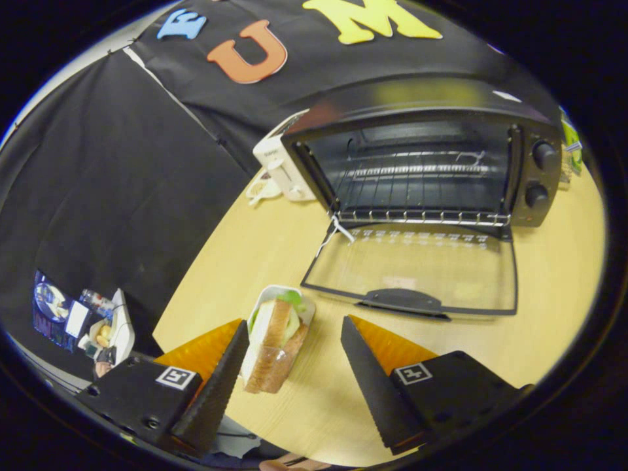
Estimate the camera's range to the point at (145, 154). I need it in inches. It's about 23.2 inches away.
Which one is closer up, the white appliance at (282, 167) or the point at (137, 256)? the white appliance at (282, 167)
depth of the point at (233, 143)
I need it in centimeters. About 79.8 centimeters.
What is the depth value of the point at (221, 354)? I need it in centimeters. Looks like 8.3 centimeters.
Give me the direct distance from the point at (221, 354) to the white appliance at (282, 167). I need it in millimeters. Roughly 351 millimeters in a straight line.
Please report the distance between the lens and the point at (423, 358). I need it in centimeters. Estimated at 7.7 centimeters.
